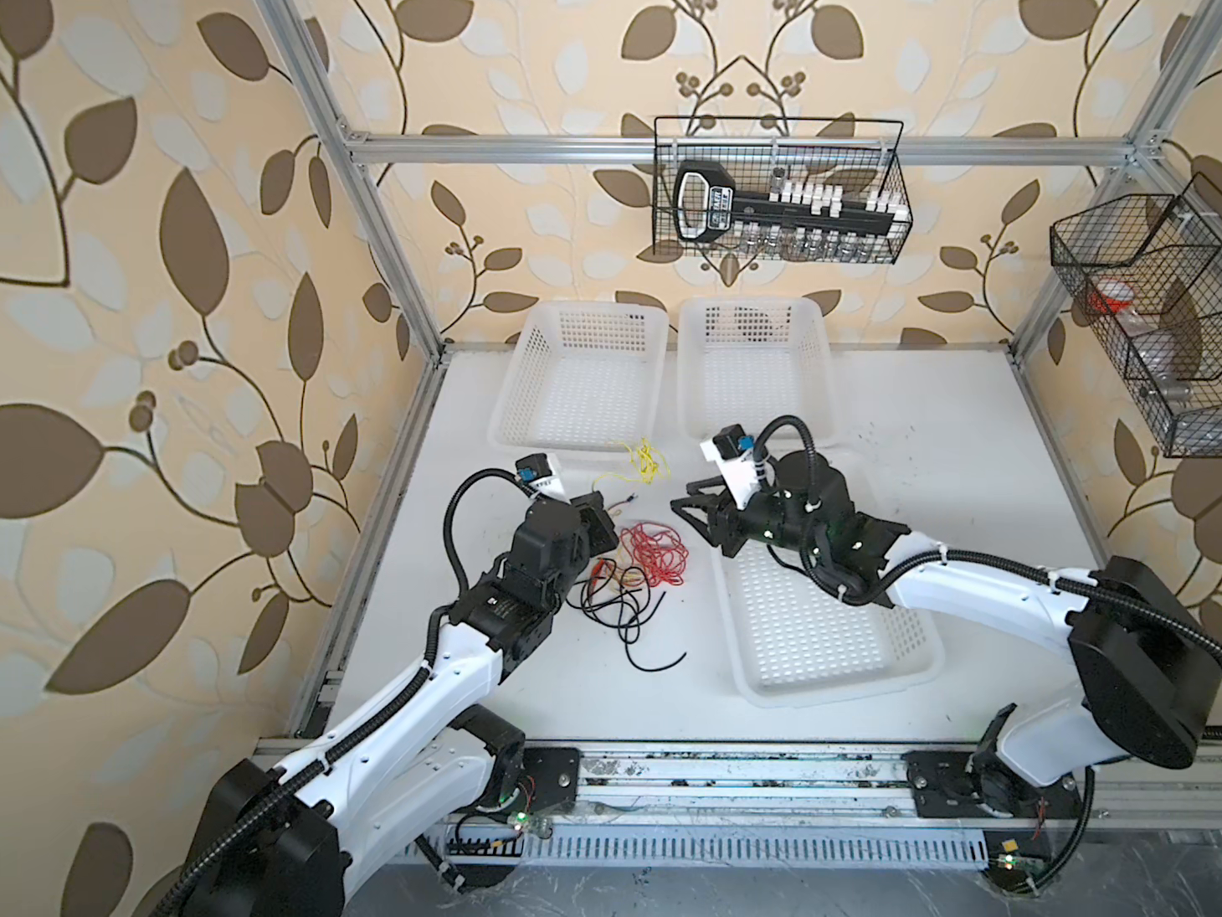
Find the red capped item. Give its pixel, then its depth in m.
(1109, 296), 0.817 m
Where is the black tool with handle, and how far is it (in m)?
(708, 207), 0.857 m
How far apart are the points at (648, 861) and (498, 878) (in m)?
0.169
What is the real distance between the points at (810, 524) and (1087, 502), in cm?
70.3
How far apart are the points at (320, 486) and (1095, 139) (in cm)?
126.5
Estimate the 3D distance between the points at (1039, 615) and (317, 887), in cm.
54.4
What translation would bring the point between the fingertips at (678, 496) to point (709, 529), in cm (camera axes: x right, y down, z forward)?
3.7, 3.0, -6.8
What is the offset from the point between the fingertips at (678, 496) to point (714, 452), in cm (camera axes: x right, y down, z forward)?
4.2, -6.2, -8.8
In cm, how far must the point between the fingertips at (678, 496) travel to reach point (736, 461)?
12.9
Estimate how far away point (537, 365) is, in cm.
114.1
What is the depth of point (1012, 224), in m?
1.040
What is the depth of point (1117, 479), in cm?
99.3
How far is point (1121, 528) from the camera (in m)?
0.982
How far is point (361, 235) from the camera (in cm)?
102.7
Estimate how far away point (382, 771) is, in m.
0.463
